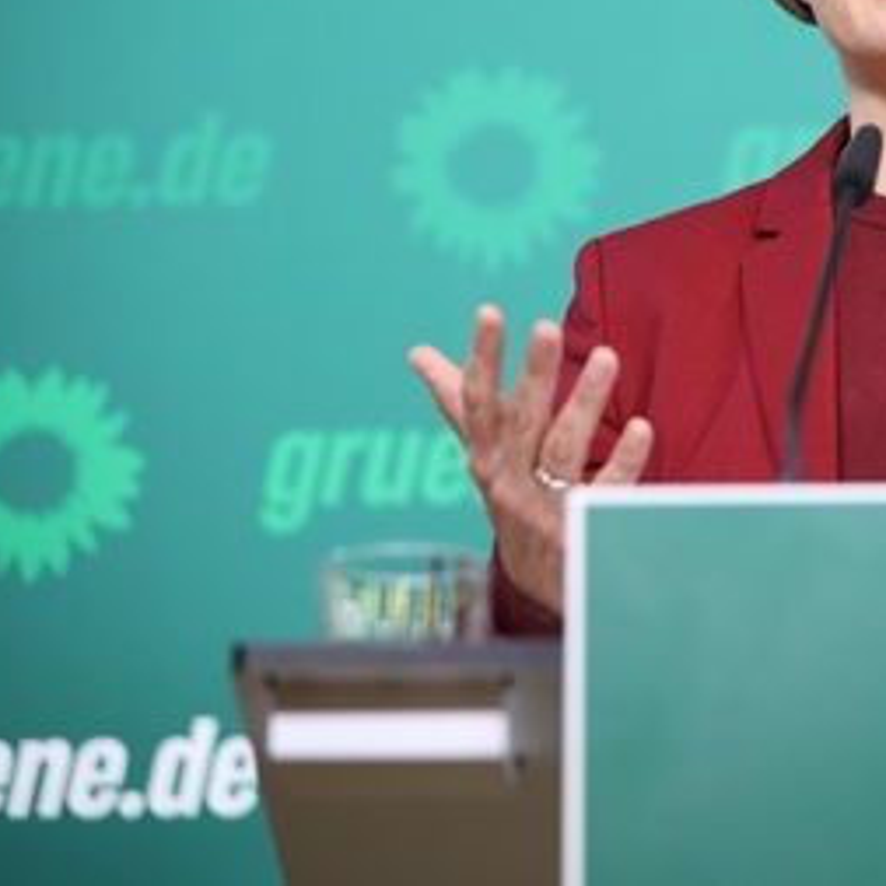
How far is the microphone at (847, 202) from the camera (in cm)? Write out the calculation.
Opposite edges: (867, 124), (788, 482)
True size across the line of sight ≈ 15.2 cm
Apparent size = sqrt((867 - 788)^2 + (482 - 124)^2) = 367 px
Focal length ≈ 6270 px
Distance from the camera = focal length * true size / apparent size = 6270 * 15.2 / 367 = 259.7 cm
